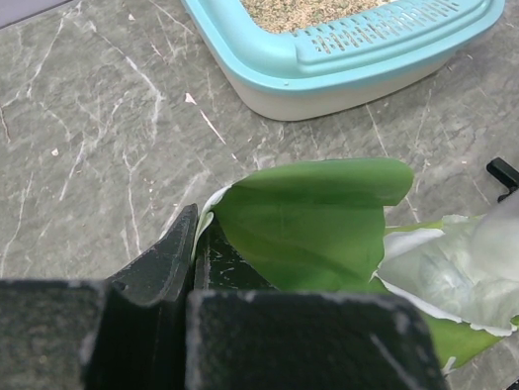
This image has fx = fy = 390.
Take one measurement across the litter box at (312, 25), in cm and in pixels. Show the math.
Actual span ≈ 30.5 cm
Edge pixels: (197, 25), (490, 25)
Span in pixels = 490 - 197 = 293 px
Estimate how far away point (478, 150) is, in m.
0.424
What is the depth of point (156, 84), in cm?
51.4
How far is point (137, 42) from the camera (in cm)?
56.0
